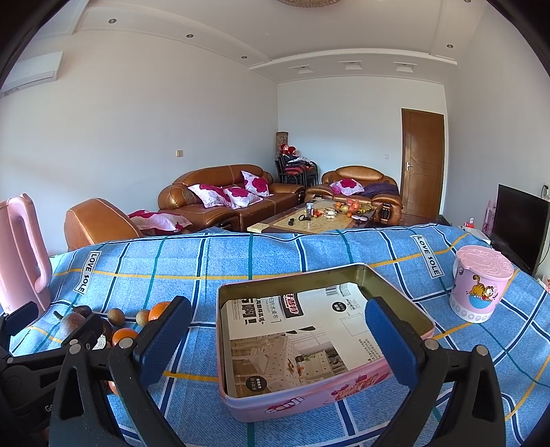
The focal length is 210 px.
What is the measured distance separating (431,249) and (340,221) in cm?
135.9

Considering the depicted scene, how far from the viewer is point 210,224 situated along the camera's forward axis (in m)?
1.85

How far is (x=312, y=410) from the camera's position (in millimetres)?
133

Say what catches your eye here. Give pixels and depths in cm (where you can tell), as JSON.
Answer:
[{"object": "pink lidded cup", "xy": [481, 285]}, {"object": "pink tin", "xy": [309, 340], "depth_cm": 21.0}]

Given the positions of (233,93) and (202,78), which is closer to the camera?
(202,78)

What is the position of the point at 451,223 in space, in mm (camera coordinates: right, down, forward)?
(3073, -234, 2785)

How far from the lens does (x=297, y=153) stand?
13.713ft

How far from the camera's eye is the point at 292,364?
0.18 m

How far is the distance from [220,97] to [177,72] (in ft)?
2.91

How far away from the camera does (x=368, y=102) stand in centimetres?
322.8

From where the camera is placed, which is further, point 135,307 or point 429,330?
point 135,307

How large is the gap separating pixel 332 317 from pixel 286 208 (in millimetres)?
2783

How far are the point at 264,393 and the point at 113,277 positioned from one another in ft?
0.98

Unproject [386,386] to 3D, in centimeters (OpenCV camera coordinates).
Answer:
(10.3, 14.1, 14.1)

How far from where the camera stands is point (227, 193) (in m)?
2.43

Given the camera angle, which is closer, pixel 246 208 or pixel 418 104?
pixel 246 208

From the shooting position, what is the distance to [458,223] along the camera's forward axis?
2.53 metres

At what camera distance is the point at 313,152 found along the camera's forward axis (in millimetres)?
4050
